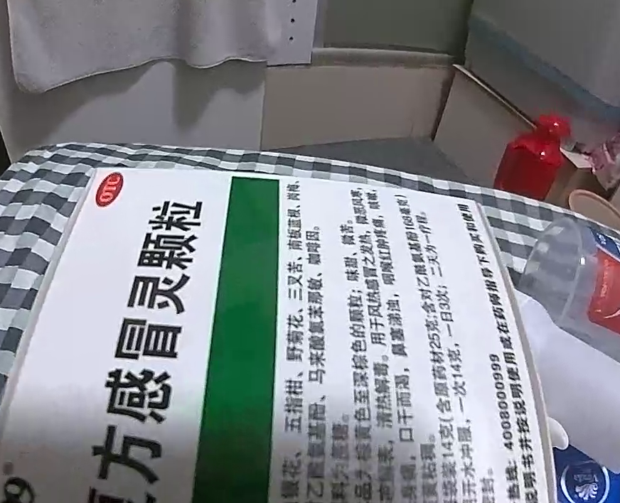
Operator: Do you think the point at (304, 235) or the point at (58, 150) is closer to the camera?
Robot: The point at (304, 235).
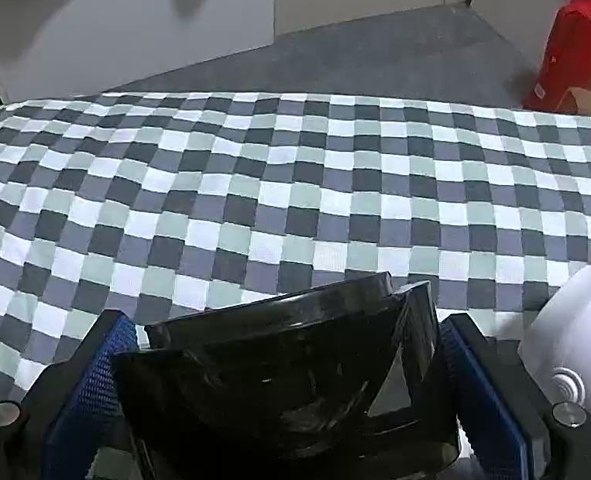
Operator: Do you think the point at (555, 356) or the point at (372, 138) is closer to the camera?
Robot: The point at (555, 356).
